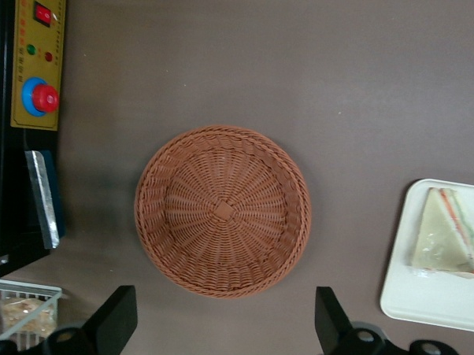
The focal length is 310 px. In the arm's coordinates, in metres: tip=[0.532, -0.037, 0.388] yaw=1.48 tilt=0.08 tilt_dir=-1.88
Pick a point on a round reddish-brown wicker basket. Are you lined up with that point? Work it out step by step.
Round reddish-brown wicker basket: at (223, 220)
Where the gripper would land: (259, 190)
Gap right in the picture: about -0.065 m
Gap up in the picture: about -0.053 m
Picture right, in the arm's axes = (cos(yaw), sin(yaw)) = (cos(1.48), sin(1.48)) = (0.091, 0.996)
Picture up, in the arm's axes = (-sin(yaw), cos(yaw)) = (-0.996, 0.091)
Move = gap right * picture right + gap up * picture up = -0.065 * (0.091, 0.996) + (-0.053) * (-0.996, 0.091) = (0.047, -0.070) m
Goal = tip + move = (0.532, -0.037) + (0.047, -0.070) = (0.579, -0.107) m
Length of the move = sqrt(0.047^2 + (-0.070)^2) = 0.084 m
Lined up (within 0.02 m)? 0.084 >= 0.02, so no
